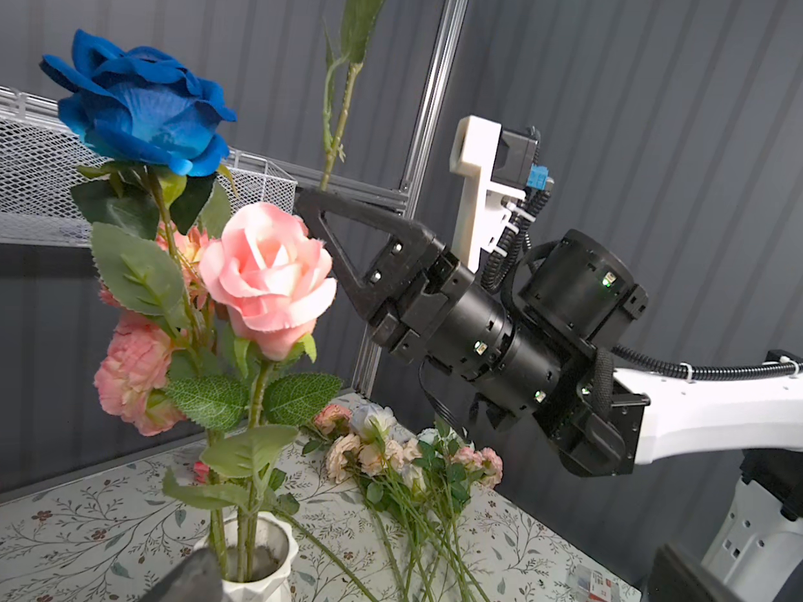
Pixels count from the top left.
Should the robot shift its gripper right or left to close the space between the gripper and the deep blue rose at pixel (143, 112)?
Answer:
left
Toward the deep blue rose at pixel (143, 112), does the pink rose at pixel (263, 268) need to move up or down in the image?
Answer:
up
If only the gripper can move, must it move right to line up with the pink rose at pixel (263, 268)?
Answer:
nope
